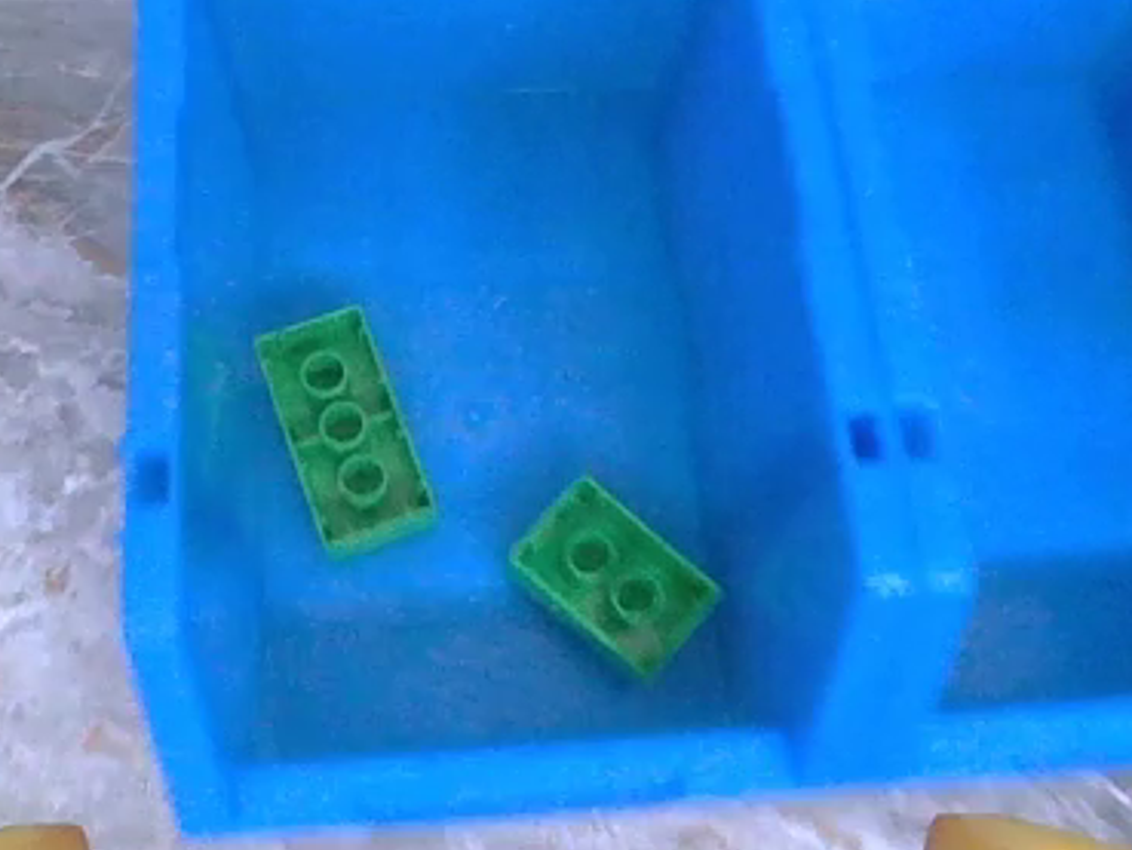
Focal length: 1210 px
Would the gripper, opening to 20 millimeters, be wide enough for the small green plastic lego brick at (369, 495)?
No.
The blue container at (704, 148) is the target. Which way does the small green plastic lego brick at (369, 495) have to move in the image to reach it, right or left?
Right.
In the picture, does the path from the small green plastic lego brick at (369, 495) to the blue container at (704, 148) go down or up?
Up.
